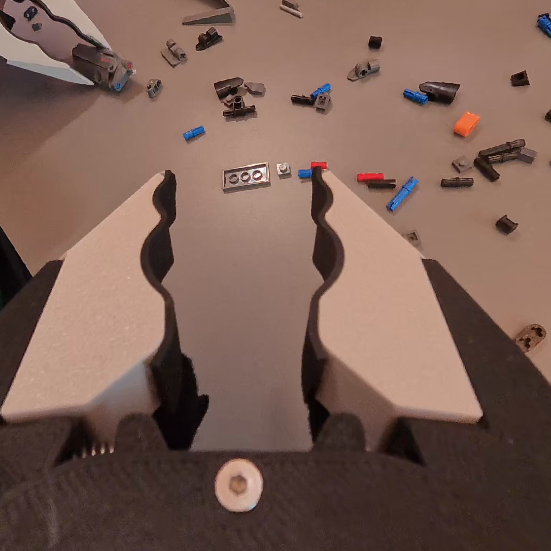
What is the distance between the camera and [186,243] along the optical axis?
0.252 meters

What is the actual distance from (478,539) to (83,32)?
1.189ft

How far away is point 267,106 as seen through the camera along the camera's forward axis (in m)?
0.273

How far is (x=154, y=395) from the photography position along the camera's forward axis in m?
0.075

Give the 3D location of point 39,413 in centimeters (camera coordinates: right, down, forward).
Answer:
(-3.7, 2.0, 6.3)

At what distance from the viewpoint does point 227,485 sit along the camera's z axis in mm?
56

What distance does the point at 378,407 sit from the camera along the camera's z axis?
0.230 feet

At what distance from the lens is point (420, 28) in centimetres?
26.9

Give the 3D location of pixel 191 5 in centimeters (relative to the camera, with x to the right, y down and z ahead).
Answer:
(-7.9, -25.1, 32.1)

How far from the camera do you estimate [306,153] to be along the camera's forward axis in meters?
0.256

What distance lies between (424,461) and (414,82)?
26.1 centimetres

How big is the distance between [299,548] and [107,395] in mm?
35

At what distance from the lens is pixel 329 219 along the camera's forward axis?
106 millimetres

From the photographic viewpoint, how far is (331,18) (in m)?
0.287

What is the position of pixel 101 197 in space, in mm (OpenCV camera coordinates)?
(-129, -60, 274)
